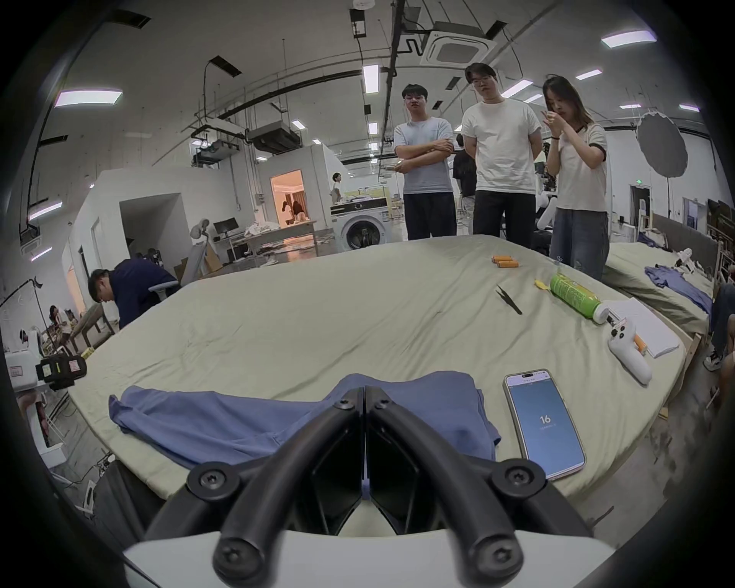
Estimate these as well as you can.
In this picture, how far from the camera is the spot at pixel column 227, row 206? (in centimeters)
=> Around 557 centimeters
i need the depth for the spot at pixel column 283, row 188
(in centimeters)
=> Around 660 centimeters
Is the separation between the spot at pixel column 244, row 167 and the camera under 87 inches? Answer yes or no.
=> No
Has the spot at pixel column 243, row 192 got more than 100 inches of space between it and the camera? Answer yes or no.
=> Yes
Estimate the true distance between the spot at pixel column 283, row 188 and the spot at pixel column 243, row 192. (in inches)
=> Around 57 inches
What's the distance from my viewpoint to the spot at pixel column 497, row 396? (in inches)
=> Around 9 inches
